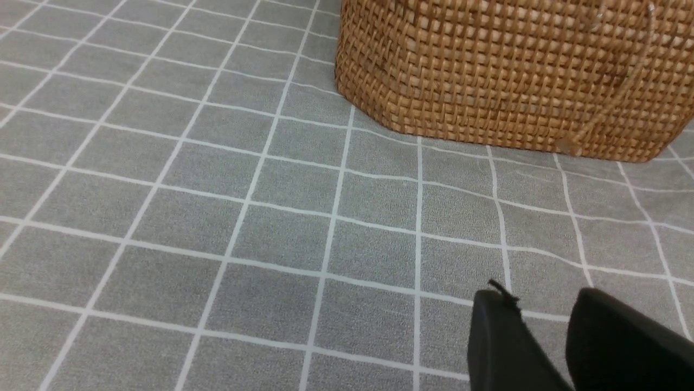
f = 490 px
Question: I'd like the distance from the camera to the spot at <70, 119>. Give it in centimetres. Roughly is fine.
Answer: Around 29 centimetres.

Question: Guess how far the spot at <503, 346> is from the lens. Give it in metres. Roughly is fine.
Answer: Around 0.09 metres.

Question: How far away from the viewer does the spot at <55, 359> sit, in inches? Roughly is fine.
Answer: Around 8 inches.

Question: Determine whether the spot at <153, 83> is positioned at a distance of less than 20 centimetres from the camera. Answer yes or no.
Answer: No.

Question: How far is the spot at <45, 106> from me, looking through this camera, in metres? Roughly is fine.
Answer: Around 0.29 metres.

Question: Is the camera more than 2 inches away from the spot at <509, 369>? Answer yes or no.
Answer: Yes.

